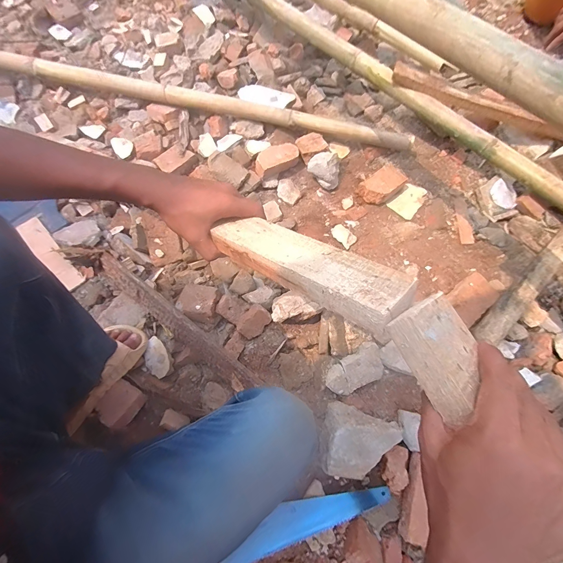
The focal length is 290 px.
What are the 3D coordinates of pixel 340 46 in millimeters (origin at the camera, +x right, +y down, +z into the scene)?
(188, -751, 942)

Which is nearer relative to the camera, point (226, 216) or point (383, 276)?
point (383, 276)

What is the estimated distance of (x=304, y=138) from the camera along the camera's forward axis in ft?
3.02

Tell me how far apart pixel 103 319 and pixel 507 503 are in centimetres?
78.4

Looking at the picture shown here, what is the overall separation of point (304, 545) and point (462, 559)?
1.813ft

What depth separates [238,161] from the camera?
3.017 feet

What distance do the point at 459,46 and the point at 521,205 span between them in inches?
24.45

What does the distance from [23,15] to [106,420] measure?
1.41 metres

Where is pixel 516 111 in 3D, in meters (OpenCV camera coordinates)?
(0.664, -0.481, 0.830)

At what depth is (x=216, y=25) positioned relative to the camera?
1084mm

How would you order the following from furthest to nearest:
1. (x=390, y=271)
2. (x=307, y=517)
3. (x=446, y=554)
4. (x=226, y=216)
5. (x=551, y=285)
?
(x=551, y=285) → (x=307, y=517) → (x=226, y=216) → (x=390, y=271) → (x=446, y=554)

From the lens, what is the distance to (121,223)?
2.748ft

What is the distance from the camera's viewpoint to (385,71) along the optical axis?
2.954 feet

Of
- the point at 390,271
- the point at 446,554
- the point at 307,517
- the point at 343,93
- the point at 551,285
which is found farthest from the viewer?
the point at 343,93

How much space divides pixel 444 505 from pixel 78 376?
573 millimetres

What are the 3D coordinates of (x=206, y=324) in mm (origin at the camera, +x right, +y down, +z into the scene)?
(-188, 108, 742)

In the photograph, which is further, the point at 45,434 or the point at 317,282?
the point at 45,434

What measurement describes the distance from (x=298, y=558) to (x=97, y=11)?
177.0 centimetres

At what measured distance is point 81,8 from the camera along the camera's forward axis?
1.07 m

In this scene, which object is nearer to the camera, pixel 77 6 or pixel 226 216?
pixel 226 216

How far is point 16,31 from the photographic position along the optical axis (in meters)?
1.04

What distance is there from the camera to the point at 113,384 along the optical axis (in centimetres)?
65.6

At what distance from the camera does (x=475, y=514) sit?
0.18 meters
